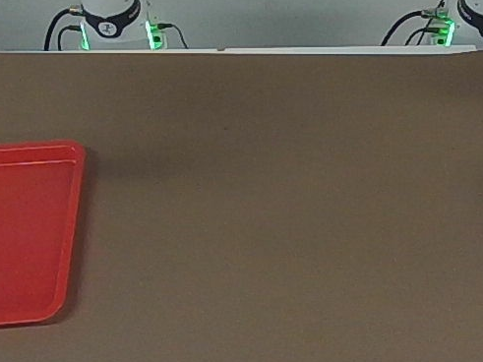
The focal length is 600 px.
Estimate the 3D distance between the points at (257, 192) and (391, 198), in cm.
23.2
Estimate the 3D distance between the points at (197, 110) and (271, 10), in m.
0.893
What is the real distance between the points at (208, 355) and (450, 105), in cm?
65.1
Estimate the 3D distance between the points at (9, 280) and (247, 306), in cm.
37.4
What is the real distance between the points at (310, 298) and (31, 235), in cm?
46.6
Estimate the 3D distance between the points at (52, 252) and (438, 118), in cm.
72.2
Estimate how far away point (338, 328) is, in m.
0.907
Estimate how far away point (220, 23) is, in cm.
196.3
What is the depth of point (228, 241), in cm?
98.9
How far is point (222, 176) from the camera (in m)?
1.067
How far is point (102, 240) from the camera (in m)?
0.985
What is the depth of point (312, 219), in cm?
101.4
